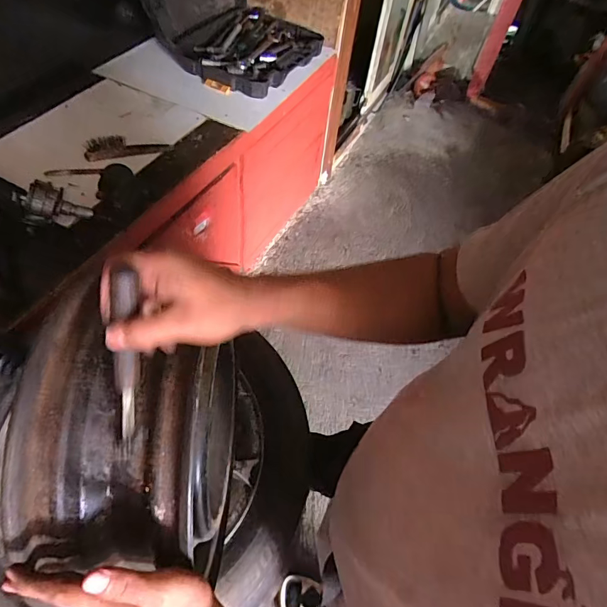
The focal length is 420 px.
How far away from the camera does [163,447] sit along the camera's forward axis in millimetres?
367

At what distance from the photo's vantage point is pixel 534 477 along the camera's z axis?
0.224 metres

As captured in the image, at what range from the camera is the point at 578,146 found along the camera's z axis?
2.071m

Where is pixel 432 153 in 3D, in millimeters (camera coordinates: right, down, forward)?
(680, -809, 2235)

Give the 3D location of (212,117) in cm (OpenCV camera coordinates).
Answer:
(-26.2, -53.3, 116.8)

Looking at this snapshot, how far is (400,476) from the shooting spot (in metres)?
0.329

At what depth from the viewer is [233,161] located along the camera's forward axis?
116.9 centimetres

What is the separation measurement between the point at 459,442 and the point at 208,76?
1.288 metres

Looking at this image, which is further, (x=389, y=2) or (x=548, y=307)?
(x=389, y=2)

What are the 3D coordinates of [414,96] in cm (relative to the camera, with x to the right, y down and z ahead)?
(64.4, -121.9, 243.2)

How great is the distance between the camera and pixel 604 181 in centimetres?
24.9

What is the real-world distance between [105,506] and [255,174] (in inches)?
51.46

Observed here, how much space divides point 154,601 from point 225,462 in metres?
0.285

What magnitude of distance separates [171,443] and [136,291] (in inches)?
5.78

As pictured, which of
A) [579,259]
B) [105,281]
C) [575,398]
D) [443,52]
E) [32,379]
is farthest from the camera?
[443,52]

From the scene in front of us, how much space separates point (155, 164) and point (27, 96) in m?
0.429

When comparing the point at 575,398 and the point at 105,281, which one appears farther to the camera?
the point at 105,281

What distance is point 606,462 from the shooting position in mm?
191

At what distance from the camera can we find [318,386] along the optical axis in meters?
1.470

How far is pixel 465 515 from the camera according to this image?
0.838 feet

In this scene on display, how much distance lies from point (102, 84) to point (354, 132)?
1.354 m

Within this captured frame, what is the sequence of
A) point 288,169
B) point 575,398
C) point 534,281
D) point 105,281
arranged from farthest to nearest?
point 288,169 > point 105,281 > point 534,281 > point 575,398

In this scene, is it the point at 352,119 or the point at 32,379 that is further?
the point at 352,119
